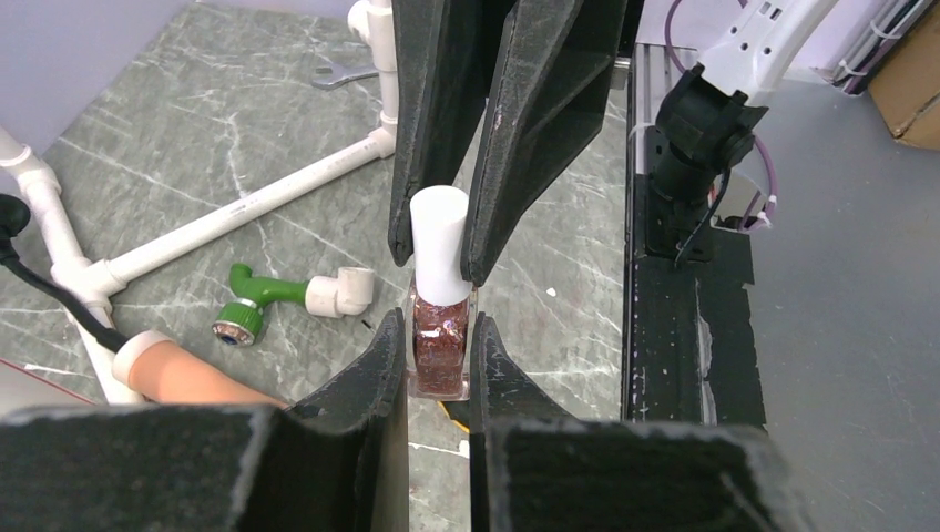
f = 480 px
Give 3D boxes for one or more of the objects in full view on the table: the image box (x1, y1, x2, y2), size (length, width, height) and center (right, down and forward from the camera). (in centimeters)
1. green faucet: [212, 263, 375, 347], [14.8, 8.2, 4.6], [-16.7, 4.1, 44.6] cm

